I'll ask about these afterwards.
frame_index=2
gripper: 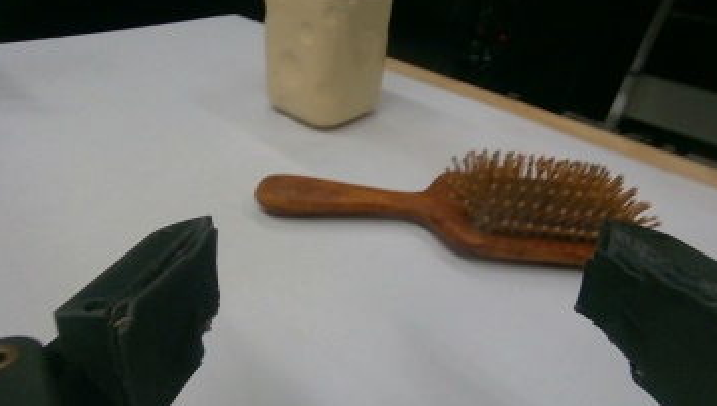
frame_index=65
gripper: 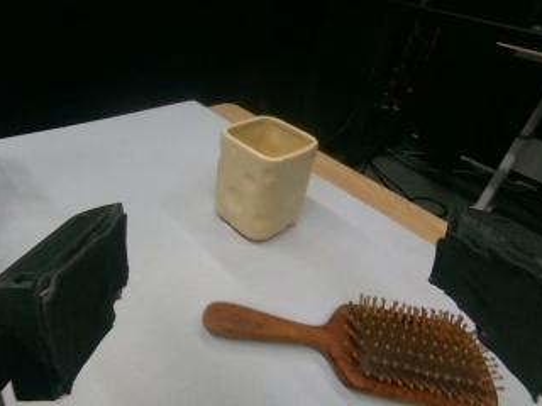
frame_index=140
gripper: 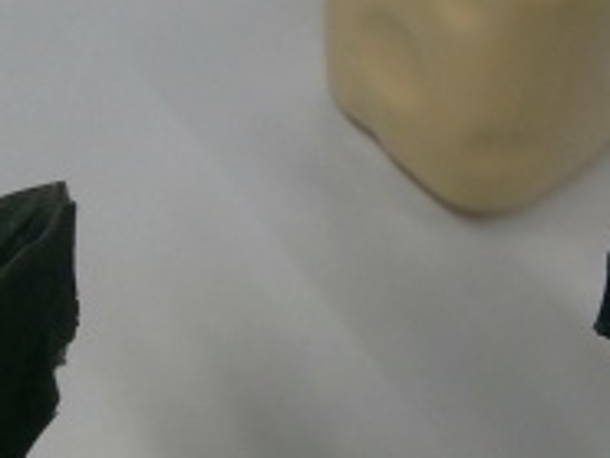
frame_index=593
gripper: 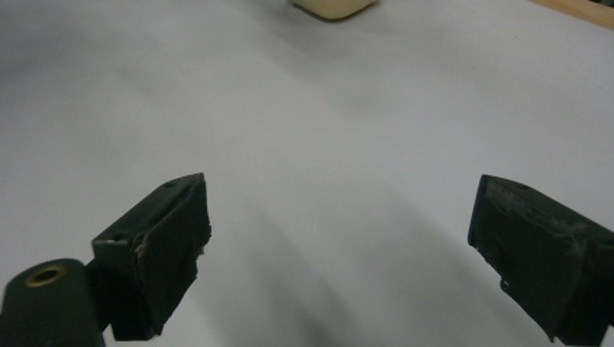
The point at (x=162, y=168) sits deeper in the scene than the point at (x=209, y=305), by 5.1 centimeters.
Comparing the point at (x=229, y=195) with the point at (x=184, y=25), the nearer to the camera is the point at (x=229, y=195).
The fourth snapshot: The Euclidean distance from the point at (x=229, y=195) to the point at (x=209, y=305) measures 6.3 centimeters.
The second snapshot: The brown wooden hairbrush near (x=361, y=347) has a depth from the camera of 30.2 centimeters.
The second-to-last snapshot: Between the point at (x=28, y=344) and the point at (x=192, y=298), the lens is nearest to the point at (x=28, y=344).
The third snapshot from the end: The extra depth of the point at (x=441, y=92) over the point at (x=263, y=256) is 137.4 centimeters.
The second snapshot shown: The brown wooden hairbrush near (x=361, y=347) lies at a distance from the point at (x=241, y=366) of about 9.8 centimeters.
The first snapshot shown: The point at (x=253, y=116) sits 38.5 centimeters from the camera.
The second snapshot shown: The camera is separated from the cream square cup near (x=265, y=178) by 35.6 centimeters.
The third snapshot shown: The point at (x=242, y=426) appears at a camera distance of 18.2 centimeters.
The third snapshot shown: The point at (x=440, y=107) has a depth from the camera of 18.3 centimeters.
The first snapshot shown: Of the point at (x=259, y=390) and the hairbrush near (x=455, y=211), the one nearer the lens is the point at (x=259, y=390).
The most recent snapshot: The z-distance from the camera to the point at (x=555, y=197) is 18.2 centimeters.
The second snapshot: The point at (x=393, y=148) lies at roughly 213.9 centimeters from the camera.
